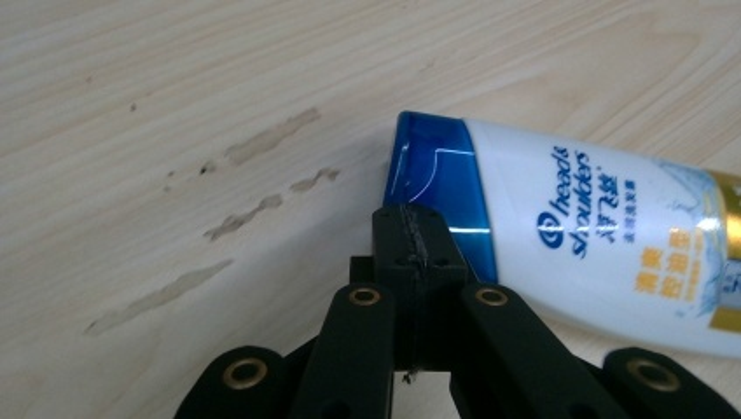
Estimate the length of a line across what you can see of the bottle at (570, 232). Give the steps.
True span ≈ 5.9 cm
Edge pixels: (552, 314), (590, 144)
Span in the image = sqrt((590 - 552)^2 + (314 - 144)^2) = 174 px
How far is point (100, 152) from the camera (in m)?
0.139
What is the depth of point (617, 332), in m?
0.122
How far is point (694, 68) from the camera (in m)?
0.176
